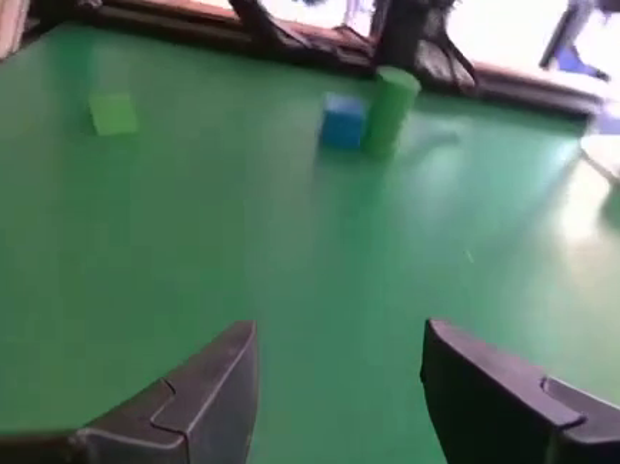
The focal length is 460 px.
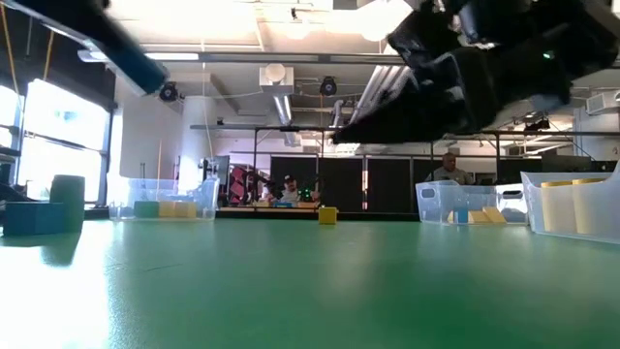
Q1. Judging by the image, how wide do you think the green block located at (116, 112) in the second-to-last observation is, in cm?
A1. roughly 3.1 centimeters

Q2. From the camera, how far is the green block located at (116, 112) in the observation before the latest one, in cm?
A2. roughly 33.6 centimeters

